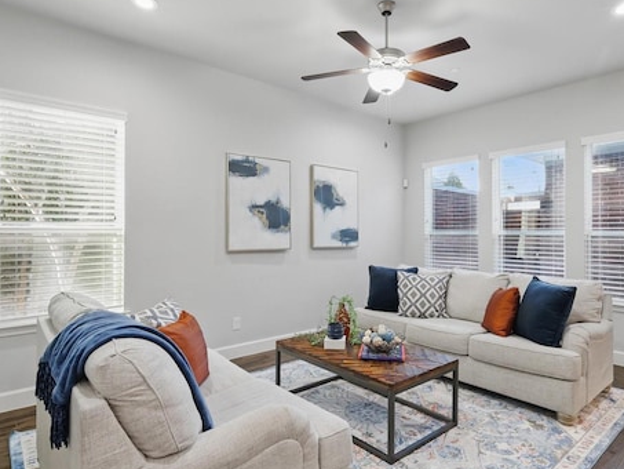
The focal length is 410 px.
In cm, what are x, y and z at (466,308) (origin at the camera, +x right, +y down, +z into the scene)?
(141, 67, 367)

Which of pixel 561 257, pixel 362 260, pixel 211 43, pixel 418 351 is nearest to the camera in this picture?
pixel 418 351

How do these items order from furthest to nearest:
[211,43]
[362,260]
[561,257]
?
[362,260], [561,257], [211,43]

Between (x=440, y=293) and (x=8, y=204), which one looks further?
(x=440, y=293)

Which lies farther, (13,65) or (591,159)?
(591,159)

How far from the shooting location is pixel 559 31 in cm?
308

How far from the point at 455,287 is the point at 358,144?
2335 millimetres

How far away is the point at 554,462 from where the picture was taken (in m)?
2.20

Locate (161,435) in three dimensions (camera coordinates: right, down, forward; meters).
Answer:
(-0.46, 0.62, 1.31)

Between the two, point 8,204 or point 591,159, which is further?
point 591,159

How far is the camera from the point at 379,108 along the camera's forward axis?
202 inches

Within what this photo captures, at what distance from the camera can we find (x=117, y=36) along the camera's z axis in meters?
3.46

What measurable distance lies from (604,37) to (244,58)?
120 inches

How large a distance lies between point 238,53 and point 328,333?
8.34ft

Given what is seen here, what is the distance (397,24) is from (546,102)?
230 cm

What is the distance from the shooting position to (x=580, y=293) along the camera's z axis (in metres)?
3.10

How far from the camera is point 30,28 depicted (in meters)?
3.14

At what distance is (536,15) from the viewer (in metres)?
2.88

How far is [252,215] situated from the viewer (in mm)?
4277

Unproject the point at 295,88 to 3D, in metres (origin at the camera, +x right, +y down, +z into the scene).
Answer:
(-0.17, -1.61, 4.56)

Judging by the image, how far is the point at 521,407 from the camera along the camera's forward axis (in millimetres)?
2881

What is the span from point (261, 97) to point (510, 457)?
12.5ft

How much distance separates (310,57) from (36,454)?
3467mm
